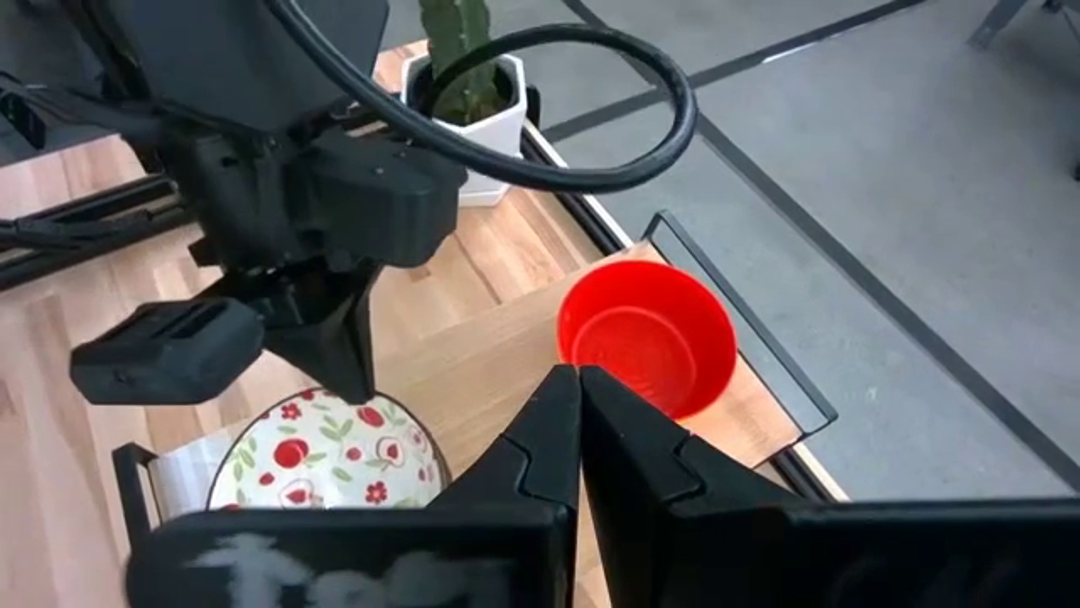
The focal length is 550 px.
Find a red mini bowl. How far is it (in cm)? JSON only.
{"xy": [647, 328], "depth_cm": 41.1}
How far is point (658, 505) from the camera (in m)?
0.063
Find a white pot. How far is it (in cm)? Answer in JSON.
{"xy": [496, 132], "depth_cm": 57.8}
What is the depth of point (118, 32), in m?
0.133
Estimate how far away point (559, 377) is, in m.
0.099
